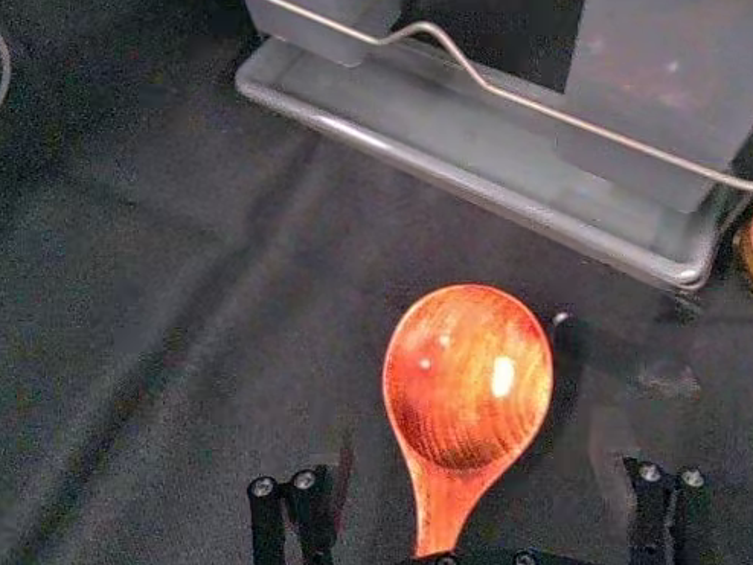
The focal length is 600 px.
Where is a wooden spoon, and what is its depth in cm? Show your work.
Pixel: (465, 376)
Edges: (393, 429), (548, 398)
Size in pixels = √((548 - 393)² + (429 - 398)²) = 158 px
Physical size ≈ 5.7 cm
Distance from the camera = focal length × physical size / size in pixels = 600 × 5.7 / 158 = 21.6 cm
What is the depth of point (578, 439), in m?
0.234
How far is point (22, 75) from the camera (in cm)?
33.6
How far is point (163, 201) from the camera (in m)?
0.294
